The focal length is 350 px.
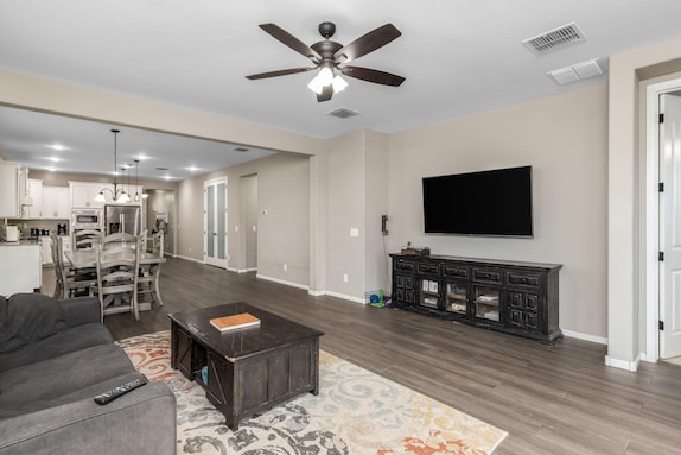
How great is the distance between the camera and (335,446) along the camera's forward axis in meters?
2.06

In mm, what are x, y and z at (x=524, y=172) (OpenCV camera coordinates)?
(2192, -643, 4115)

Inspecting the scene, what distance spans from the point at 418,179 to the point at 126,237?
14.1 ft

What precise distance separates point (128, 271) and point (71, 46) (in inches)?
127

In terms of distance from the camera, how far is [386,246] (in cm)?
591

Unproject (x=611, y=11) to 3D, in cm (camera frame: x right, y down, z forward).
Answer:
(195, -155, 248)

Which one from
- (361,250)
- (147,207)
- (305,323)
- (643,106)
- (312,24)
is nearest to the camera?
(312,24)

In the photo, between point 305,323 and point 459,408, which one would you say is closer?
point 459,408

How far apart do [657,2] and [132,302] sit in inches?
252

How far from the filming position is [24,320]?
2.55 m

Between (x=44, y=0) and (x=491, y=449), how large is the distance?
4076mm

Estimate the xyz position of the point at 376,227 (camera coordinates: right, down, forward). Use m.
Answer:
(0.60, 0.01, 5.79)

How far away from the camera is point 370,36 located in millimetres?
2270

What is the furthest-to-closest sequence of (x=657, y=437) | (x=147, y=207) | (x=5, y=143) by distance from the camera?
(x=147, y=207), (x=5, y=143), (x=657, y=437)

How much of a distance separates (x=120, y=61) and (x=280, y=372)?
315cm

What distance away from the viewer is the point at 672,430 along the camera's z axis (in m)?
2.14

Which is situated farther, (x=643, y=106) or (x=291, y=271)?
(x=291, y=271)

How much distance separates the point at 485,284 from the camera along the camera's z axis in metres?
4.21

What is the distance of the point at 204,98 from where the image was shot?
14.1ft

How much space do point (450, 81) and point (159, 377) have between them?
396cm

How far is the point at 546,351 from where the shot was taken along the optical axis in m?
3.50

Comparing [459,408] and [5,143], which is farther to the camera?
[5,143]

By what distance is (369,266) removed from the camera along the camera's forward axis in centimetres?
568
